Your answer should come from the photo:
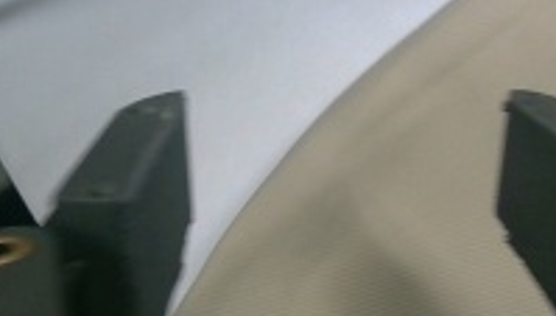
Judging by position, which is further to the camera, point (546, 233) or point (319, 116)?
point (319, 116)

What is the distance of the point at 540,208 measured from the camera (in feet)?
0.305

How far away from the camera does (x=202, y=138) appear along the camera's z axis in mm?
189

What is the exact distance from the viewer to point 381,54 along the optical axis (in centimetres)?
19.8

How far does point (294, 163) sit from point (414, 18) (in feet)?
0.232

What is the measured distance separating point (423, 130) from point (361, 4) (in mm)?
60

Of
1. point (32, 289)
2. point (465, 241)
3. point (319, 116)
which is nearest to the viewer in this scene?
point (32, 289)

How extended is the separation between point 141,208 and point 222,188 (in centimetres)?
9.6

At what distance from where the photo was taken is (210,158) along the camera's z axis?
0.184 meters

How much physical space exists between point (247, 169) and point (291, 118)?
22 millimetres

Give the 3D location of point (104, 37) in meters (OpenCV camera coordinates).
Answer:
(-0.063, -0.044, 0.225)

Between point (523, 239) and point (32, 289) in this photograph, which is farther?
point (523, 239)

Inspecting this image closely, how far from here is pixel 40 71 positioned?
21.9 cm

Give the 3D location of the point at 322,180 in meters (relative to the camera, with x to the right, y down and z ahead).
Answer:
(0.013, 0.006, 0.173)

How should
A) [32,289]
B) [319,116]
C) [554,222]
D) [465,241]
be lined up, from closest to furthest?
1. [32,289]
2. [554,222]
3. [465,241]
4. [319,116]

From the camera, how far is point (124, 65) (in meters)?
0.214

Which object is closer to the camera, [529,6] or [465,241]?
[465,241]

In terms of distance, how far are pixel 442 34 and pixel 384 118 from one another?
0.041 meters

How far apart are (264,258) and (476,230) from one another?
0.056 meters

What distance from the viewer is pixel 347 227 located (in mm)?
163

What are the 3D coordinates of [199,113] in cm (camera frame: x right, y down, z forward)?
(-2.5, -1.4, 19.5)

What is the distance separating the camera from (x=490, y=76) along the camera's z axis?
7.31 inches

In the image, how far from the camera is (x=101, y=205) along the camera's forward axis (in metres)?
0.077
